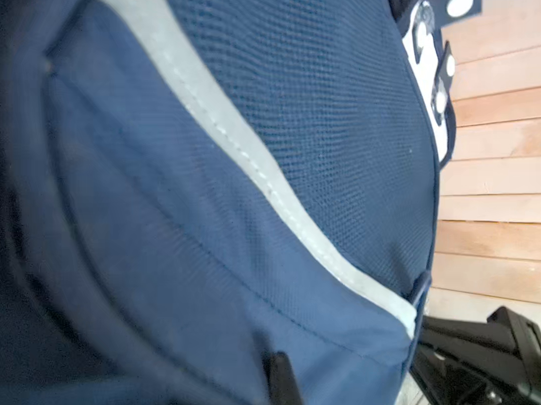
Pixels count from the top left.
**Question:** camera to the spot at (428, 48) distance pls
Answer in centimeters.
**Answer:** Around 21.8 centimeters.

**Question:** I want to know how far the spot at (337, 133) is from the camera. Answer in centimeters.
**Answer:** Roughly 11.1 centimeters from the viewpoint.

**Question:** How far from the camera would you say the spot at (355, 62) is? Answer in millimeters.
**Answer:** Roughly 115 millimeters from the viewpoint.

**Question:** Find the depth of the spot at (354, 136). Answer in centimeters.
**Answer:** Depth: 12.2 centimeters.

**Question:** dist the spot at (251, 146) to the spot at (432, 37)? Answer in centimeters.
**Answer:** Roughly 20.9 centimeters.

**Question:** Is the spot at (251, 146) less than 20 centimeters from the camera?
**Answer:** yes

